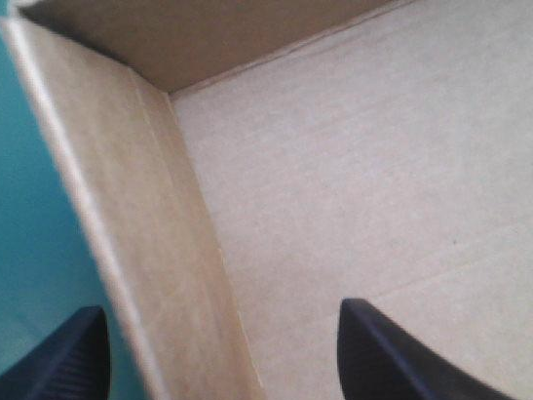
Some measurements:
<question>Need to know: does aligning with the box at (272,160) require a leftward move of the jaws?
A) Yes
B) No</question>
<answer>B</answer>
<question>camera image wise should i go up or down to be aiming at the box
A) up
B) down</question>
<answer>A</answer>
